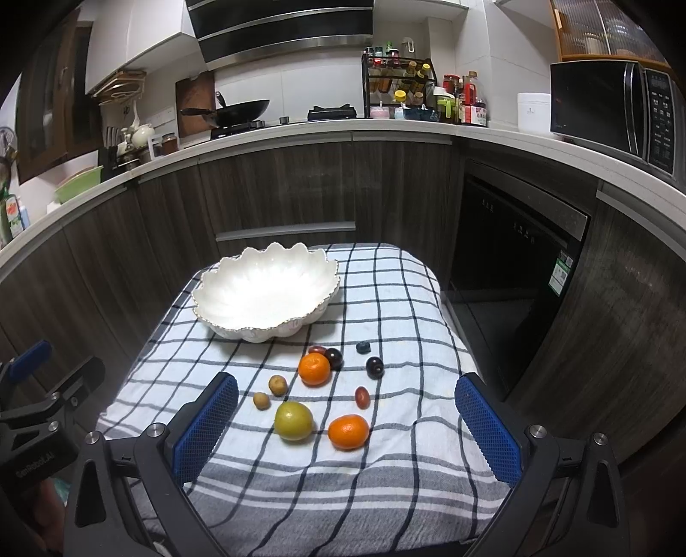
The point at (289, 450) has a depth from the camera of 0.265 m.
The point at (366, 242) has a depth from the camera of 1.011 m.
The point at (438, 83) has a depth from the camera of 0.903 m.
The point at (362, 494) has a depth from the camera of 0.210 m.
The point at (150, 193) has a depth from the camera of 0.837 m.
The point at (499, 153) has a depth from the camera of 0.545 m.
